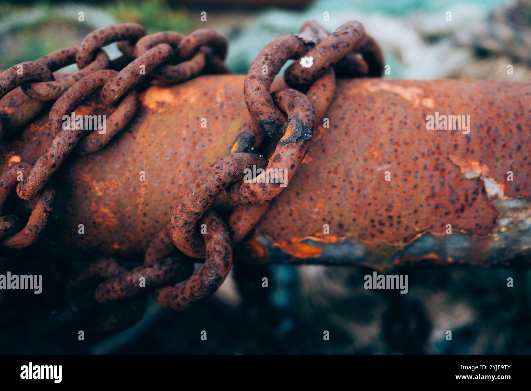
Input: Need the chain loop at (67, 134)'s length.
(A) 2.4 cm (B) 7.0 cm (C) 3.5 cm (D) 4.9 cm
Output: (B) 7.0 cm
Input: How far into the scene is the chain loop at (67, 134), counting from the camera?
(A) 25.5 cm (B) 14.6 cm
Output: (A) 25.5 cm
